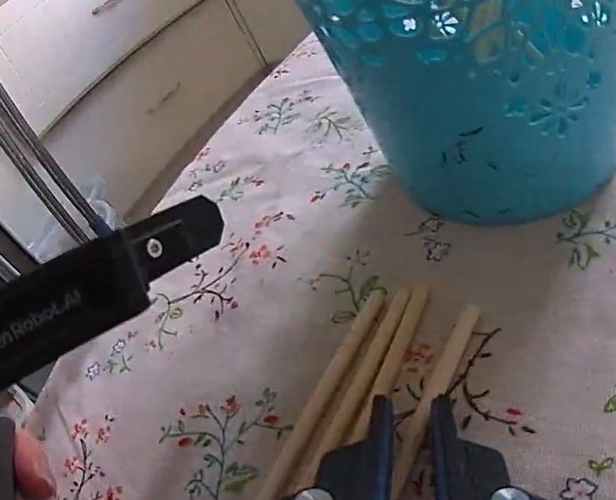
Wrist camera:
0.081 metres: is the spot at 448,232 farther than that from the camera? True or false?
true
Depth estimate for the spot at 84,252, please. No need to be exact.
Roughly 0.10 metres.
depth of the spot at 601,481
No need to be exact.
Maybe 0.09 metres.
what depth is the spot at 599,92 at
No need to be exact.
Around 0.12 metres.
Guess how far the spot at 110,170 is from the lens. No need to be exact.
It's about 1.16 metres away.
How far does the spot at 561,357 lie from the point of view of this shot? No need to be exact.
0.12 metres, roughly.
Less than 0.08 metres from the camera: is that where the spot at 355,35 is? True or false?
false
